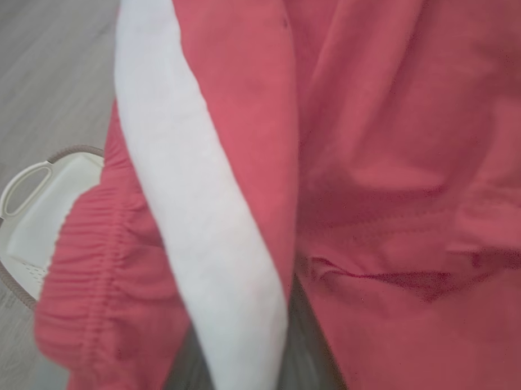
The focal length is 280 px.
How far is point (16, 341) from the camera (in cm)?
50.2
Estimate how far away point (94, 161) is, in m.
0.477
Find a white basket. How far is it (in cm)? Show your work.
Pixel: (25, 230)
Opposite edges: (2, 279), (71, 148)
Apparent span = √((71 - 2)² + (279 - 148)²) = 148 px
Real span ≈ 23.3 cm
Depth = focal length × real span / apparent span = 280 × 23.3 / 148 = 44.1 cm
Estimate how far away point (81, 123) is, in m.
0.727
